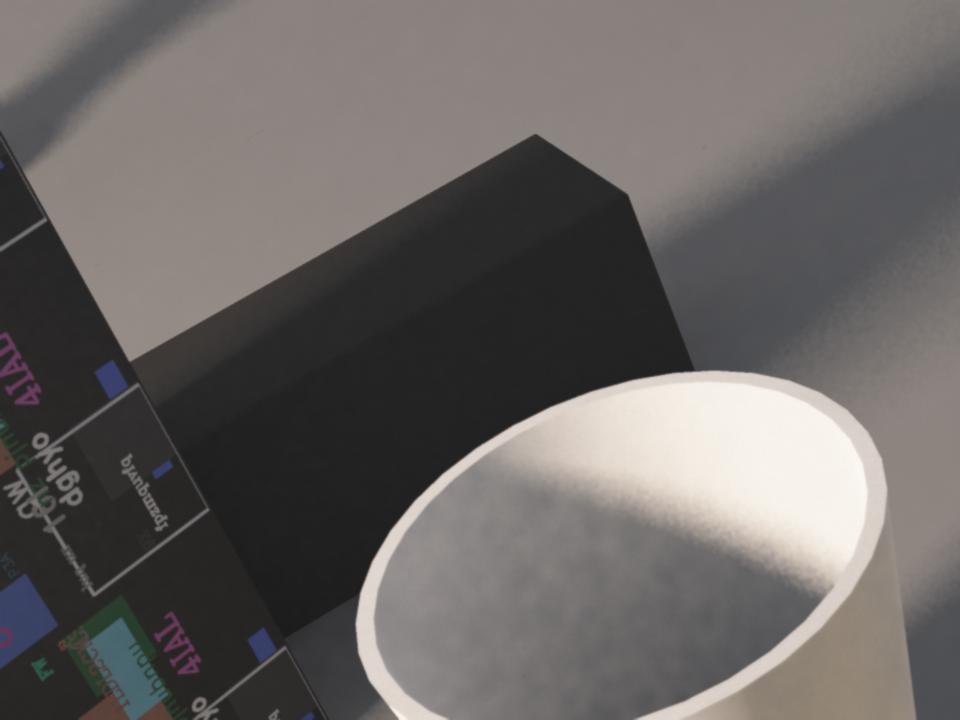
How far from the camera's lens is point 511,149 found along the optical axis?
50.1 centimetres

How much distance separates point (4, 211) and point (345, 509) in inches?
5.13

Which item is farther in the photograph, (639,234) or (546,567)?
(639,234)

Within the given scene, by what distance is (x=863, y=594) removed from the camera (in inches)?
11.44

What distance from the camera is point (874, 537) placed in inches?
11.58

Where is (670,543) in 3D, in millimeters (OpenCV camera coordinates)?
(34, 32, 359)

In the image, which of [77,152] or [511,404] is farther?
[77,152]

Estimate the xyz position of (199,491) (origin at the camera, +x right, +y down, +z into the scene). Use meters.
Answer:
(-0.055, 0.026, 0.401)

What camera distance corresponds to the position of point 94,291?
2.174 feet

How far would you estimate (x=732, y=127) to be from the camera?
1.953 feet

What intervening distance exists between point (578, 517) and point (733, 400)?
0.120 feet

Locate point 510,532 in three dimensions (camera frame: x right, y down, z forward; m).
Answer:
(0.005, 0.030, 0.352)

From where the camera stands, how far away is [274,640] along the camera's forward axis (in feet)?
1.379

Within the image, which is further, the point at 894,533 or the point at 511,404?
the point at 511,404

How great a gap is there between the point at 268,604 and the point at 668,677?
4.97 inches

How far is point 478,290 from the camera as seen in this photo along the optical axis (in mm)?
457

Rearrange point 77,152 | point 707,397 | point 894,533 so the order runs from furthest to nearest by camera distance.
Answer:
point 77,152 > point 894,533 > point 707,397

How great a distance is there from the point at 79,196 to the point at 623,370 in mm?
314

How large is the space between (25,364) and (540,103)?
0.313 m

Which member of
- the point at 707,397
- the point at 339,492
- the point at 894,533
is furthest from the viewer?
the point at 339,492

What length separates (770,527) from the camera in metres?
0.350

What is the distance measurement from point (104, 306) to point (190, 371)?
0.191m

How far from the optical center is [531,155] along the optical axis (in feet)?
1.623
